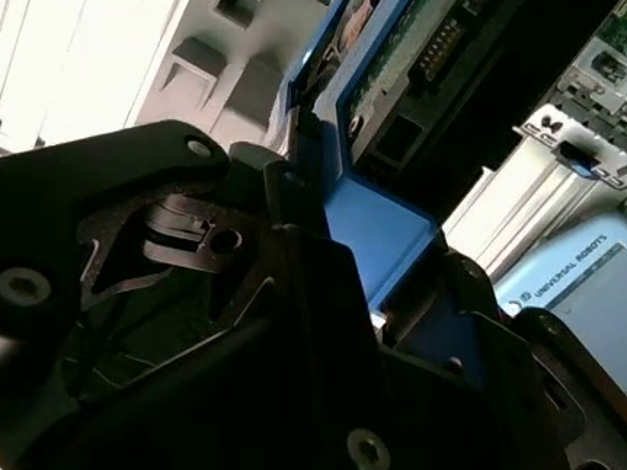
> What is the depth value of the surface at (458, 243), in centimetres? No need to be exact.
54 cm
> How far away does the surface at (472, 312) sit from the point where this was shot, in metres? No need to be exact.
0.11 m
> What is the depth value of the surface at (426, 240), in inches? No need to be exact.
5 in
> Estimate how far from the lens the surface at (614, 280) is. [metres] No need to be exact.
0.52 m
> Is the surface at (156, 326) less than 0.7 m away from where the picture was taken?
No
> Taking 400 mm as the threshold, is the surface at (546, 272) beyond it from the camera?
Yes
